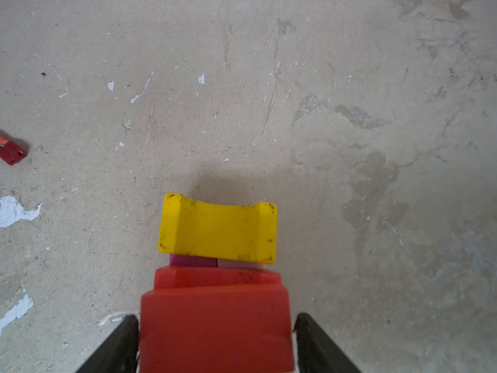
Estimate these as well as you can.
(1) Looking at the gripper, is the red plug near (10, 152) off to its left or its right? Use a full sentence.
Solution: For alignment with the red plug near (10, 152), the direction of travel is left.
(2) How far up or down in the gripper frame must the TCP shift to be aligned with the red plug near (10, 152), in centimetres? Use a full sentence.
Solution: In the eye-in-hand camera, the up/down gap between the gripper's aim and the red plug near (10, 152) is 4.5 cm up.
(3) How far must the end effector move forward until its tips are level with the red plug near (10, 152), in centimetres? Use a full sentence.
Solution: The approach-axis offset between the TCP and the red plug near (10, 152) is 9.3 cm.
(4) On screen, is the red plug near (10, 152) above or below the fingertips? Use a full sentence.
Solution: The red plug near (10, 152) appears above the fingertips in the frame.
